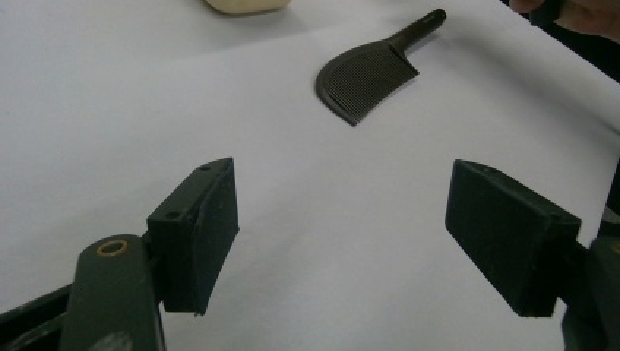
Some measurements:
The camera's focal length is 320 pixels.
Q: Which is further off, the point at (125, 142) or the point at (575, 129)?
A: point at (575, 129)
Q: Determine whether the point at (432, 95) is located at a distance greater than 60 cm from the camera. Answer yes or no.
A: No
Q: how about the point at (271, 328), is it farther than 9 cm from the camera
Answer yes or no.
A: Yes
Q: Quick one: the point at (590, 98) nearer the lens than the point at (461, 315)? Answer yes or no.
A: No
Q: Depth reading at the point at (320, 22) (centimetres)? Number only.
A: 29.2
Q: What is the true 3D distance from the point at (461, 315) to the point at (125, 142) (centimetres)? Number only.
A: 20.1
